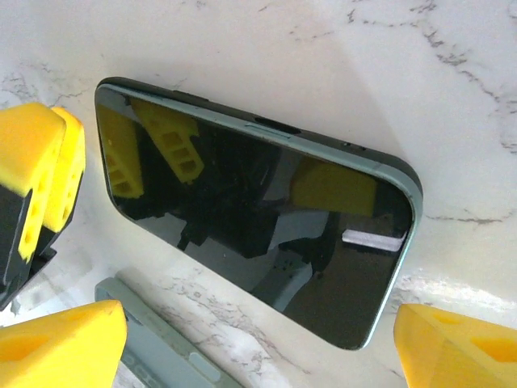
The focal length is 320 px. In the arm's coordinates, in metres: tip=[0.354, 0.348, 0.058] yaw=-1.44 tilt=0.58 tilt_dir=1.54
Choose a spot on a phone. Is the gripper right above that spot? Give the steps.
Phone: pixel (258, 234)
Going straight down, the gripper lands at: (305, 271)
Gap right in the image ≈ -0.020 m
Gap up in the image ≈ 0.010 m
Image right, in the arm's axes = (cos(yaw), sin(yaw)) = (cos(-1.44), sin(-1.44)) = (0.130, -0.991)
Image up, in the arm's axes = (-sin(yaw), cos(yaw)) = (0.991, 0.130)
Move = gap right * image right + gap up * image up = -0.020 * (0.130, -0.991) + 0.010 * (0.991, 0.130) = (0.007, 0.021) m
Target = tip + move = (0.354, 0.348) + (0.007, 0.021) = (0.361, 0.369) m
Length of the move = sqrt(0.007^2 + 0.021^2) = 0.022 m
Lined up (within 0.02 m)? 0.022 >= 0.02, so no
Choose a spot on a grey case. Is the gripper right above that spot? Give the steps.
Grey case: pixel (161, 360)
Going straight down, the gripper lands at: (305, 271)
Gap right in the image ≈ -0.109 m
Gap up in the image ≈ -0.117 m
Image right, in the arm's axes = (cos(yaw), sin(yaw)) = (cos(-1.44), sin(-1.44)) = (0.130, -0.991)
Image up, in the arm's axes = (-sin(yaw), cos(yaw)) = (0.991, 0.130)
Move = gap right * image right + gap up * image up = -0.109 * (0.130, -0.991) + (-0.117) * (0.991, 0.130) = (-0.130, 0.093) m
Target = tip + move = (0.354, 0.348) + (-0.130, 0.093) = (0.224, 0.441) m
Length of the move = sqrt((-0.130)^2 + 0.093^2) = 0.160 m
Lined up (within 0.02 m)? 0.160 >= 0.02, so no
